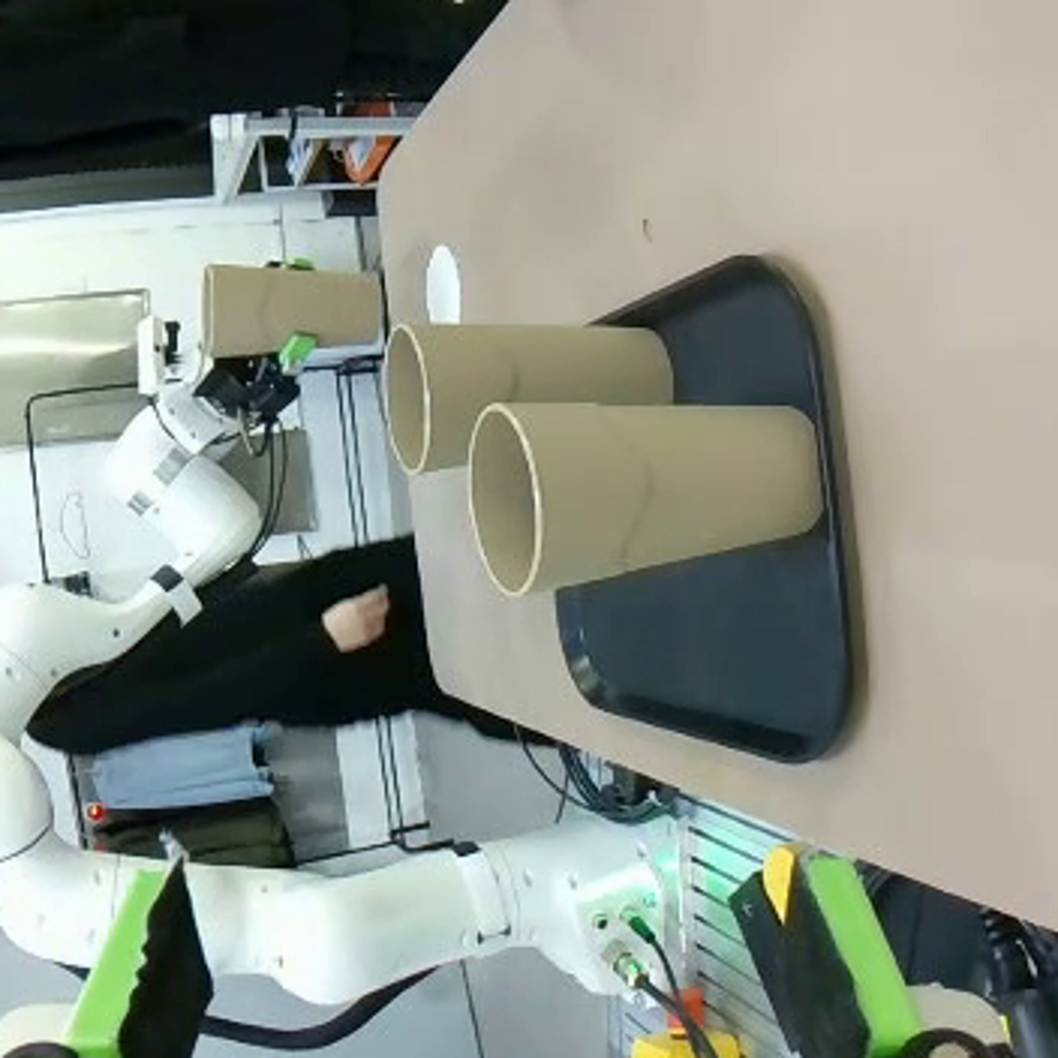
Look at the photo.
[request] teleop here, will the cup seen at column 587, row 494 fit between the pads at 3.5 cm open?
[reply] Nope
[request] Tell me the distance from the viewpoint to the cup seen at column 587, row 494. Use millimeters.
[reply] 451 mm
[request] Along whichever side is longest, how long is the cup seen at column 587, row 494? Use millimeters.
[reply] 170 mm
